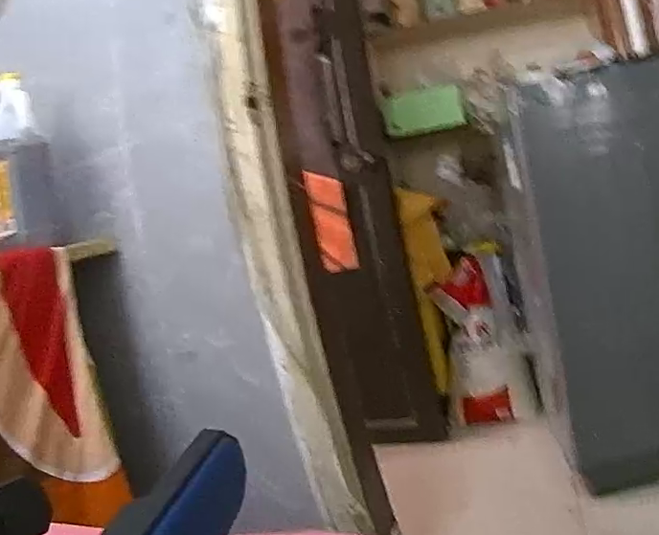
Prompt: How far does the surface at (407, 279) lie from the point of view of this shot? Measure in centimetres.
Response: That's 156.6 centimetres.

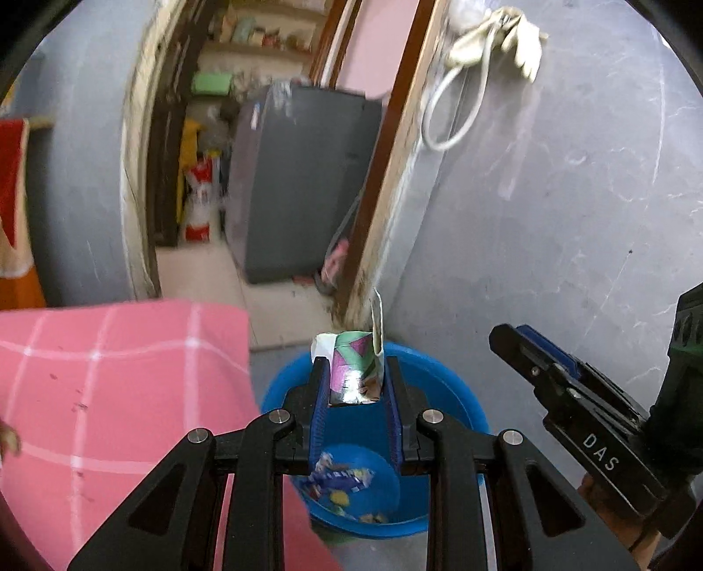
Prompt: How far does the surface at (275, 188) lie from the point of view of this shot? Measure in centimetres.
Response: That's 92.0 centimetres.

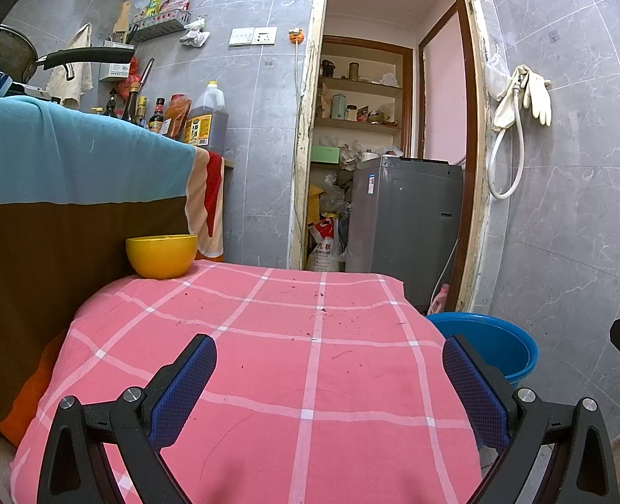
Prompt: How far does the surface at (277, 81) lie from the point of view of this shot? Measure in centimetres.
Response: That's 78.7 centimetres.

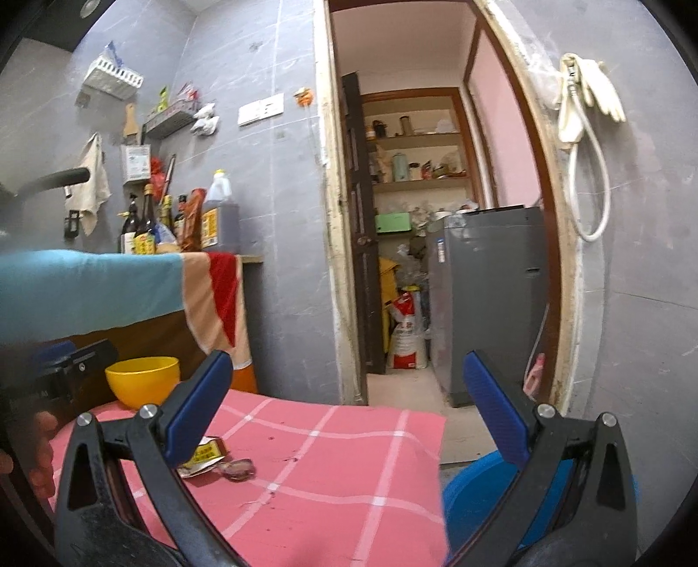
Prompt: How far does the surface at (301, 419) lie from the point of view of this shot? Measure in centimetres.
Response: That's 32.4 centimetres.

